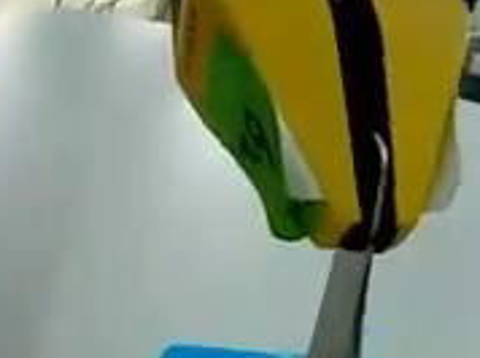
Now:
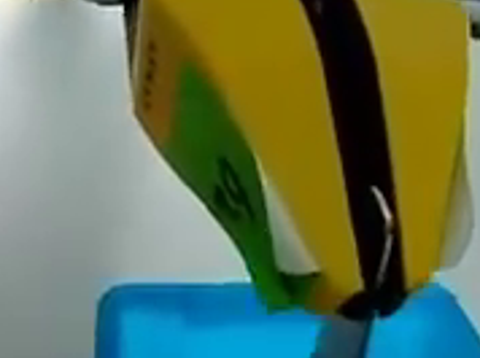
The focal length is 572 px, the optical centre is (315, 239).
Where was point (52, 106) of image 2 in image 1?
[89, 131]
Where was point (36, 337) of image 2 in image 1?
out of view
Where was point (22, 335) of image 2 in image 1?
out of view
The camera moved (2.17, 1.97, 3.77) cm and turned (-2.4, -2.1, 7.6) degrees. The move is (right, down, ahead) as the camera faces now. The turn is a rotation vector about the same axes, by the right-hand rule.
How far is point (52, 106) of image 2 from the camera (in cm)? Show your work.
In image 1: (89, 131)
Lens distortion: too large to triangulate
Estimated depth ≈ 38.6 cm
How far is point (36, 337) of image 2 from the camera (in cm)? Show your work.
In image 1: out of view, so can't triangulate
Estimated depth ≈ 21.3 cm
